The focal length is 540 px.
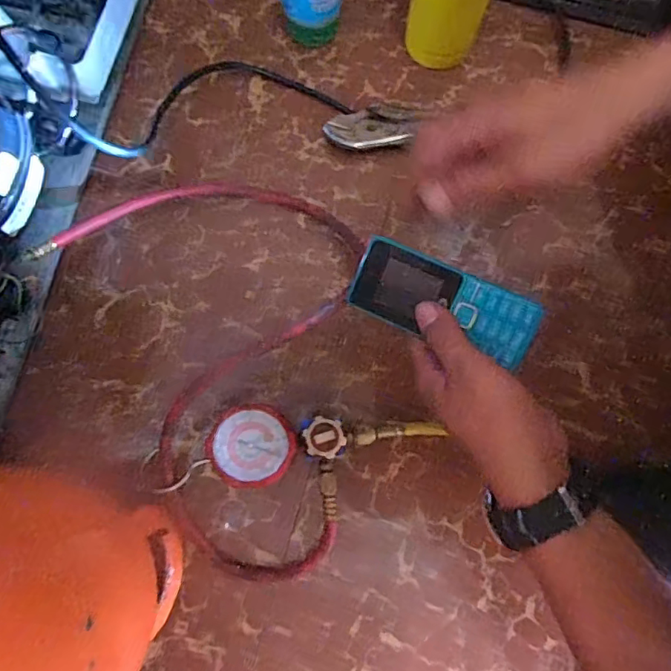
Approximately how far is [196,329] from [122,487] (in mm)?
159

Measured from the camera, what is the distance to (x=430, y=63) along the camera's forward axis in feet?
1.920

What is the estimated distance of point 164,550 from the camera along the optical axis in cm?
46.9

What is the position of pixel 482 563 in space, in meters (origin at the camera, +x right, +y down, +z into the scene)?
(0.135, 0.209, 0.491)

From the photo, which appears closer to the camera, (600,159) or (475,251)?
(600,159)

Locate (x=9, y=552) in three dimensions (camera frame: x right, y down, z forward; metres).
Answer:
(-0.239, 0.159, 0.393)

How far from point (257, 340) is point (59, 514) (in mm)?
224

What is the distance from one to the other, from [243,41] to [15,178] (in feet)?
0.967

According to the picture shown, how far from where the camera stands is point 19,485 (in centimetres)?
44.2

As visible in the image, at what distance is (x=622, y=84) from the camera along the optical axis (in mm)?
297

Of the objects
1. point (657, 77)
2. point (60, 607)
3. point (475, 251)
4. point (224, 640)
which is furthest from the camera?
point (475, 251)

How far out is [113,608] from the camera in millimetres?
389

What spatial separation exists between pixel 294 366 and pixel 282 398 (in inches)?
1.32

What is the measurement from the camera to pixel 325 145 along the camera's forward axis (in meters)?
0.568

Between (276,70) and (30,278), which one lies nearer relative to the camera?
(30,278)

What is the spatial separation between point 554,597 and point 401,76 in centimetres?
51.7

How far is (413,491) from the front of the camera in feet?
1.648

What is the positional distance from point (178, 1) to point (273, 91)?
0.156 m

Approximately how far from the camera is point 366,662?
0.476 meters

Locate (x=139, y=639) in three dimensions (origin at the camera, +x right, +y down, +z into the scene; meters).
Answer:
(-0.138, 0.214, 0.377)

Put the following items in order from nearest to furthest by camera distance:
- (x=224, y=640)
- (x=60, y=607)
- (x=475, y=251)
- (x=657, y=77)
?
(x=657, y=77)
(x=60, y=607)
(x=224, y=640)
(x=475, y=251)

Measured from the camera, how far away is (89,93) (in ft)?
1.757

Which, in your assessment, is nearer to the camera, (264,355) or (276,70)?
(264,355)
